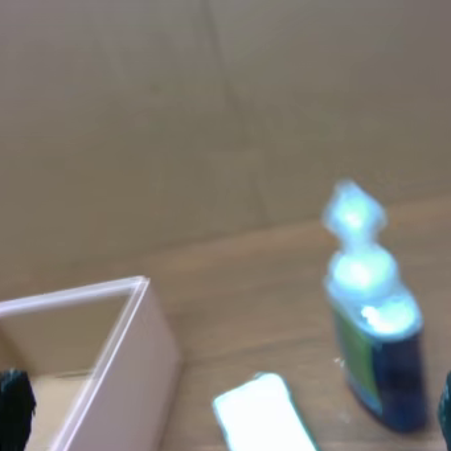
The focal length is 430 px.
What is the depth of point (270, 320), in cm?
46.1
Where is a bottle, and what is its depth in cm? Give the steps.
Pixel: (373, 303)
Edge pixels: (335, 316), (413, 297)
Size in pixels = √((413 − 335)² + (316 − 297)²) = 80 px
True size ≈ 5.3 cm
Distance = focal length × true size / size in pixels = 430 × 5.3 / 80 = 28.5 cm
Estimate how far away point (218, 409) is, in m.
0.34
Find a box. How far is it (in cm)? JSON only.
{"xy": [85, 336], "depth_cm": 44.7}
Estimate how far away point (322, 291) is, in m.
0.48
